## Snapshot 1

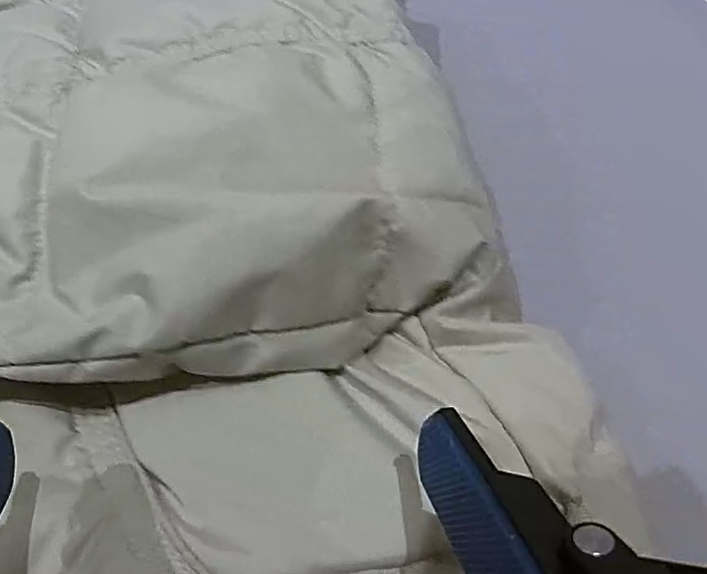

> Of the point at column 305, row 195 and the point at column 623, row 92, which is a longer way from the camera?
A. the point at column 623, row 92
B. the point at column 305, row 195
A
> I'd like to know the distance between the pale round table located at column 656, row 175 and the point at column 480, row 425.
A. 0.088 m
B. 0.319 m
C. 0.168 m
C
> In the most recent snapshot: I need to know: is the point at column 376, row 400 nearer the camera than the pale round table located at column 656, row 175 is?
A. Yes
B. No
A
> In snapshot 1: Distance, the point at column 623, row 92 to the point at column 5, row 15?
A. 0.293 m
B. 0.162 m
A
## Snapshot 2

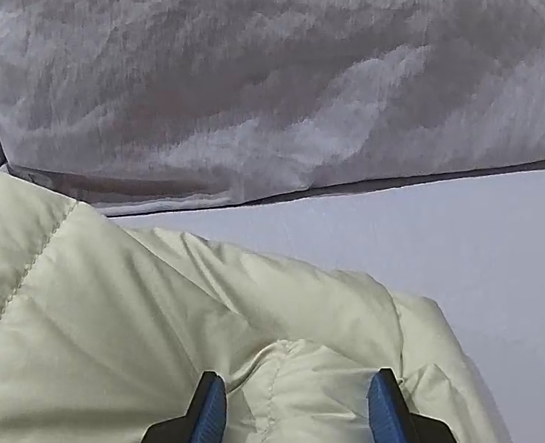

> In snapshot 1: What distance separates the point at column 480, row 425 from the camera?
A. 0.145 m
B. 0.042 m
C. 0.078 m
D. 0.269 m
A
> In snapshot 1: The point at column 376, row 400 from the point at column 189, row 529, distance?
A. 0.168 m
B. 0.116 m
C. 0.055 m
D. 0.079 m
C
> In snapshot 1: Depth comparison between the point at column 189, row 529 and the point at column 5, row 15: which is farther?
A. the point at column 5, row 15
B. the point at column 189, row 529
A
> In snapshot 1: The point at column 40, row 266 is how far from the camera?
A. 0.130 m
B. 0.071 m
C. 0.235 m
A
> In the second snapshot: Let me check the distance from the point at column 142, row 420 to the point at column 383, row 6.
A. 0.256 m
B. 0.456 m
A
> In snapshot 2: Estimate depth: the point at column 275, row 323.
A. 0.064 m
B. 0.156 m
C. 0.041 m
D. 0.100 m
B
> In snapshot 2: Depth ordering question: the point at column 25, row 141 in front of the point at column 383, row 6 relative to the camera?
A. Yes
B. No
B
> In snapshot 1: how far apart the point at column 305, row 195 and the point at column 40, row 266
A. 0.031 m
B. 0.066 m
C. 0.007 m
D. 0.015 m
B
